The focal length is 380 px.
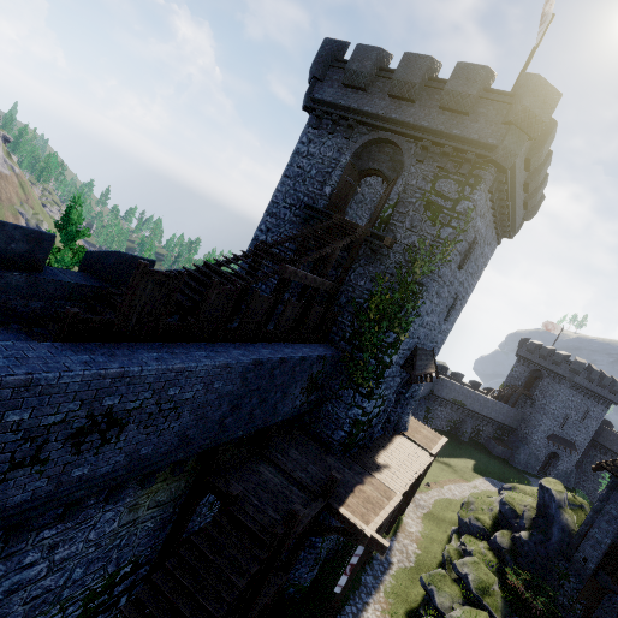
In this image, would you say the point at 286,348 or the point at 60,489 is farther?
the point at 286,348

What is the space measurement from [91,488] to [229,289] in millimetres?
5126

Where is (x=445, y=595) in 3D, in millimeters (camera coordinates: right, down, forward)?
(6487, 13531, 17642)

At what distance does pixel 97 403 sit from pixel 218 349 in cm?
363

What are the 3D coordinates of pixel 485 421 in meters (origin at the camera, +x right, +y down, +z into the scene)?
(25.63, 16.26, 54.19)

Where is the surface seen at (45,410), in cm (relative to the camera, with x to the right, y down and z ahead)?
(-396, 154, 600)

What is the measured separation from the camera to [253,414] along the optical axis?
40.5 feet

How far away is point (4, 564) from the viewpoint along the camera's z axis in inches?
293

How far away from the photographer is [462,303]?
23.1 meters

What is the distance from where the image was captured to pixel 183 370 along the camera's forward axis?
8319mm

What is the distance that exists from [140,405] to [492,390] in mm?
57728

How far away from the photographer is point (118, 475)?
8.07 metres

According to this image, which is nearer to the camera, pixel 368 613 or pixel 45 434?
pixel 45 434

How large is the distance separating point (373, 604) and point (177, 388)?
646 inches

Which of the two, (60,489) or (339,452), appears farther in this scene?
(339,452)

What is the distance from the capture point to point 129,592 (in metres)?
12.2

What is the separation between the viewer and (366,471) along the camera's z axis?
16472 mm

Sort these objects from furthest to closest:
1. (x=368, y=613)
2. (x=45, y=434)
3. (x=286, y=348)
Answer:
(x=368, y=613), (x=286, y=348), (x=45, y=434)

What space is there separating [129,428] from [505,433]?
60101 millimetres

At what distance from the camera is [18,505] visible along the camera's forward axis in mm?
6420

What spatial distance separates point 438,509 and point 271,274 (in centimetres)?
2592

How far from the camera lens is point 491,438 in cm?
5432

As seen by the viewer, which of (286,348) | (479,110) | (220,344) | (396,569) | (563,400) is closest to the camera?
(220,344)
